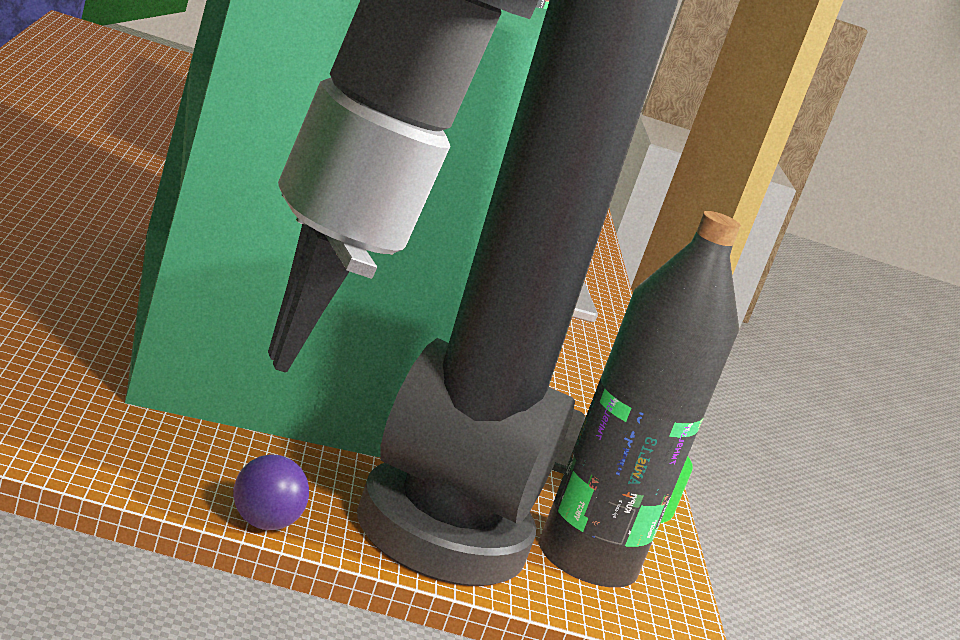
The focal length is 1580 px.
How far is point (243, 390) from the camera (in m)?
1.321
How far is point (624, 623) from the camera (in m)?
1.238
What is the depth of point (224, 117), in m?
1.225
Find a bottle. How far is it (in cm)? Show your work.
Pixel: (646, 412)
Opposite edges: (579, 578), (724, 215)
Size in the image = √((724 − 579)² + (578 − 215)²) = 391 px
Actual size ≈ 31.6 cm
Depth = focal length × actual size ÷ size in the image = 1580 × 31.6 ÷ 391 = 127.7 cm
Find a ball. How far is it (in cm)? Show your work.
Pixel: (271, 492)
Opposite edges: (234, 492), (308, 492)
Size in the image = 308 − 234 = 74 px
Actual size ≈ 5.5 cm
Depth = focal length × actual size ÷ size in the image = 1580 × 5.5 ÷ 74 = 117.4 cm
